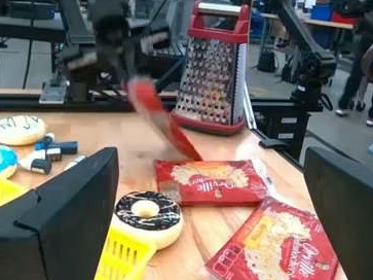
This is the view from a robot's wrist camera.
Exercise: find the lateral displacement from the fingertips to the packet near (158,111). No need to be exact. Spell it out.
=> Left by forty-three millimetres
How far ahead along the tool axis is the packet near (158,111) from the TCP? No need to be exact. Spell it out.
=> Three hundred sixty millimetres
